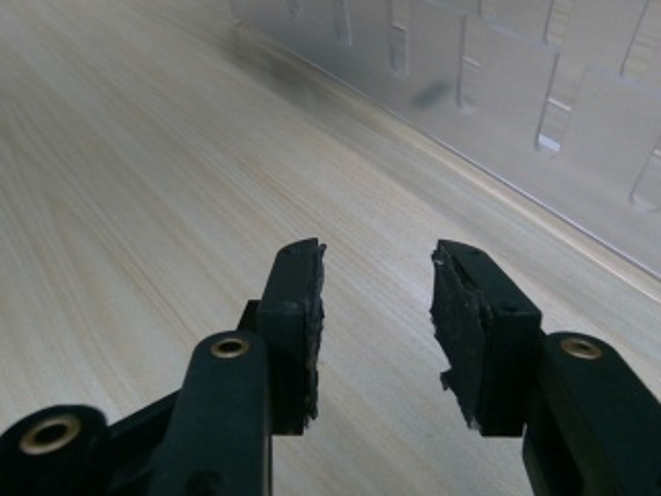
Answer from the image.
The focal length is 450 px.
How far does the camera sit from point (459, 350)?
(a) 0.09 m
(b) 0.17 m
a
How far does the camera sit from point (550, 468)?
(a) 0.11 m
(b) 0.07 m
(c) 0.18 m
b
How far does the camera sit from point (577, 122)?
(a) 0.15 m
(b) 0.11 m
(c) 0.23 m
(d) 0.33 m
a
